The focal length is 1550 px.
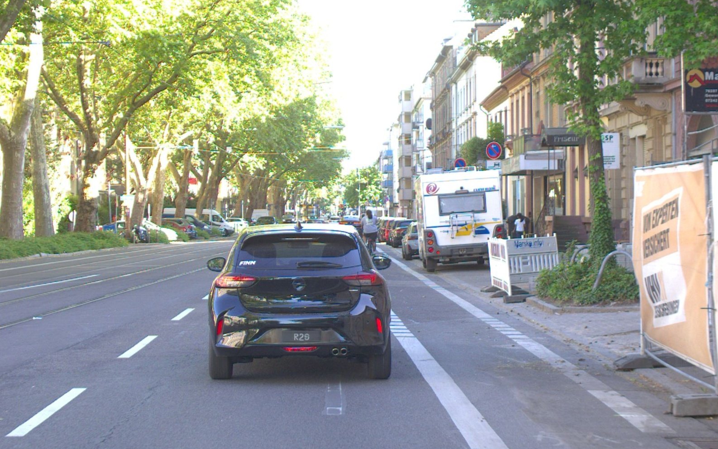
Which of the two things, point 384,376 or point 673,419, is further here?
point 384,376

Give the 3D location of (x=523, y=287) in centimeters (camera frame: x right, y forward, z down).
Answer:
(294, 2776, 113)

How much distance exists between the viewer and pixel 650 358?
15556mm

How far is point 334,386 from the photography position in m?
14.1

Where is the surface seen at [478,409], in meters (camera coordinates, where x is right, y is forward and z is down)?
(0.96, 12.49, 1.48)

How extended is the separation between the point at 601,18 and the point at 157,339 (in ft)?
31.6

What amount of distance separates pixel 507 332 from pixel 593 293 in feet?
13.9

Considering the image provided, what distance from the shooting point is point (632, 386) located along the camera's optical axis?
14.4 meters

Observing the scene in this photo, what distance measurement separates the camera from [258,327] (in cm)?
1345

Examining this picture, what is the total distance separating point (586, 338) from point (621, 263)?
228 inches

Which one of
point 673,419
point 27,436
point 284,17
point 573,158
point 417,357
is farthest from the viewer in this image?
point 284,17

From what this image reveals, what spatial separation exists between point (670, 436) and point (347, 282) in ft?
11.9

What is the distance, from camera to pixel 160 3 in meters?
68.8

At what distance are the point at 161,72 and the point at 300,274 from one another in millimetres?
61582

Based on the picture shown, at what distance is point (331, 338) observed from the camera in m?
13.5

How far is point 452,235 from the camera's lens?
43.8 m

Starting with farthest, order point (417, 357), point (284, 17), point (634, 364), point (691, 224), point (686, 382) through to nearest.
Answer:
point (284, 17), point (417, 357), point (634, 364), point (686, 382), point (691, 224)

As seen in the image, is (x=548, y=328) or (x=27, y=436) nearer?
(x=27, y=436)

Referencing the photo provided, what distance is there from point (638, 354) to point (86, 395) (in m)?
6.80

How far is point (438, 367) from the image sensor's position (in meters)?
15.8

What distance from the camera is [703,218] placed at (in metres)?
12.8

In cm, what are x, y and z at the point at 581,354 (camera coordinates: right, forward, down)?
(254, 1777, 147)

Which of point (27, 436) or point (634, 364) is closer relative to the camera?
point (27, 436)
